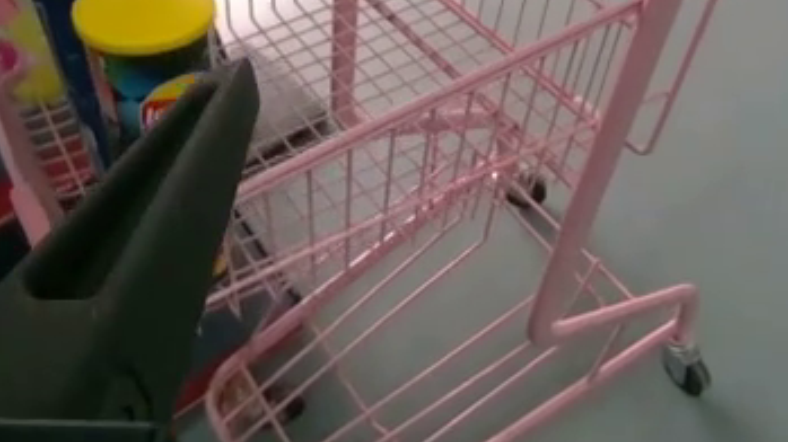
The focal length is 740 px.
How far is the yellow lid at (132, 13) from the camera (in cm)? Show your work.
Physical span ≈ 6.7 cm
Endpoints: (73, 13), (213, 13)
Apparent span = 213 − 73 = 140 px
Depth = focal length × physical span ÷ apparent span = 740 × 6.7 ÷ 140 = 35.4 cm
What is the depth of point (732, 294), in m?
1.151
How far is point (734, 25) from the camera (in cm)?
156.8
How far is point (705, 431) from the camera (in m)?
1.013
